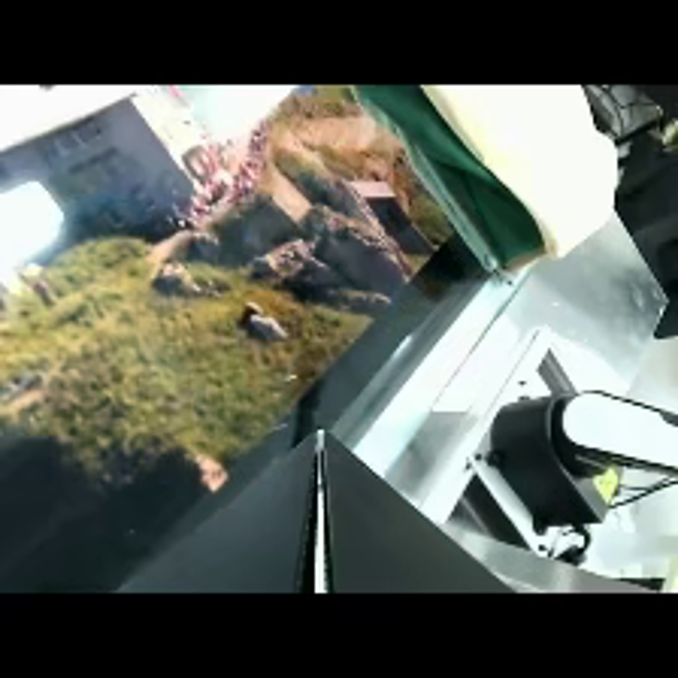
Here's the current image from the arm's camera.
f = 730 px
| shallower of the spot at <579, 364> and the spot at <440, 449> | The spot at <440, 449> |
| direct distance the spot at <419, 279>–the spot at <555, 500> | 27.5 cm |
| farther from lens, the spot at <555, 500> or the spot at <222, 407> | The spot at <555, 500> |
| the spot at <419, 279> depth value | 81.2 cm |
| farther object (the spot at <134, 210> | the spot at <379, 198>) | The spot at <379, 198> |
